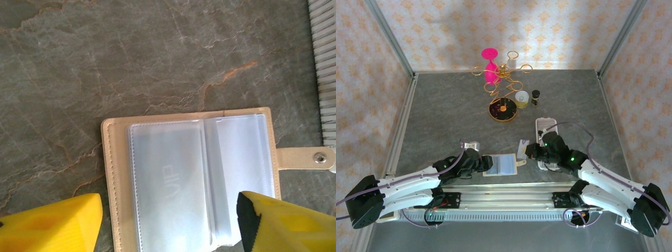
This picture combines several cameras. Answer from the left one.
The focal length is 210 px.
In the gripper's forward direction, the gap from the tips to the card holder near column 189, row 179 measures 4.2 centimetres.
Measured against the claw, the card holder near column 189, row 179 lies right.
